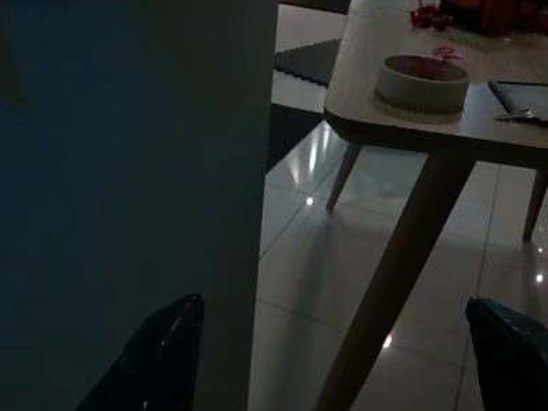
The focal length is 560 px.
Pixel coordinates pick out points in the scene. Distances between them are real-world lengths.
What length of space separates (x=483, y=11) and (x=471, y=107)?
315 millimetres

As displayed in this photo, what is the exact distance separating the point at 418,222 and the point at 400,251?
0.04 meters

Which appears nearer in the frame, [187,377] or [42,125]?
[187,377]

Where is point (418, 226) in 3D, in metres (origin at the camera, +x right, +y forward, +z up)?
(0.149, 0.562, -0.022)

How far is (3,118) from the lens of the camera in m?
0.21

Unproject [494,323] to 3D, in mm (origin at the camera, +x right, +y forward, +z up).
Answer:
(38, 93, -20)

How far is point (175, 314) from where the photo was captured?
97 mm

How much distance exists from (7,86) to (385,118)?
0.34 metres

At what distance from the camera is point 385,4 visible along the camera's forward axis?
35.15 inches

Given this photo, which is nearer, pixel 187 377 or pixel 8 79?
pixel 187 377

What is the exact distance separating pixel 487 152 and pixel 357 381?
1.068 ft

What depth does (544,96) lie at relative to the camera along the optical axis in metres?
0.57

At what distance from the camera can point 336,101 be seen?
1.620ft

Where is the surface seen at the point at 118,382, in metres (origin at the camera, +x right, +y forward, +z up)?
(-0.022, 0.078, -0.026)

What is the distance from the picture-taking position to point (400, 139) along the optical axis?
1.571ft

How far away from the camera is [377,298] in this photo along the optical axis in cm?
60.2

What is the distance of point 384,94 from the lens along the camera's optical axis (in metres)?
0.51

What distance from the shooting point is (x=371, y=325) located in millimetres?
614

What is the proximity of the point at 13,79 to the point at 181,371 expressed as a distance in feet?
0.53

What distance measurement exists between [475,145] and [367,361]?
0.29m
